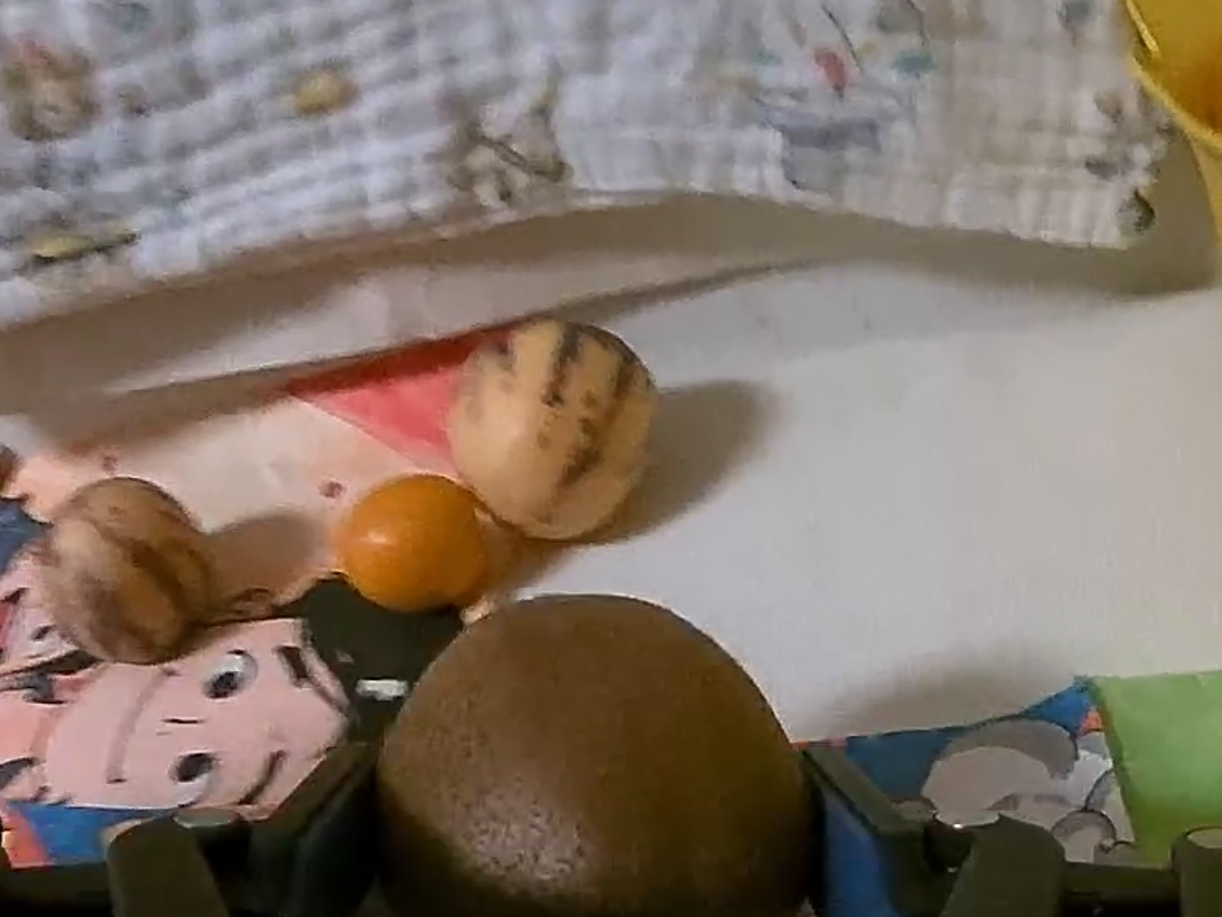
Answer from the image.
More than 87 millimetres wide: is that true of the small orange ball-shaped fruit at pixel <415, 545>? no
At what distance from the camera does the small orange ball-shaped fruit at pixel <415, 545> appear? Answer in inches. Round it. 11 inches
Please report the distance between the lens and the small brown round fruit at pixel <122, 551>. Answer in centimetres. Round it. 28 centimetres
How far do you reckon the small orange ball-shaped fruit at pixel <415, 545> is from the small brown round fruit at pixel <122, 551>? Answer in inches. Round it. 3 inches
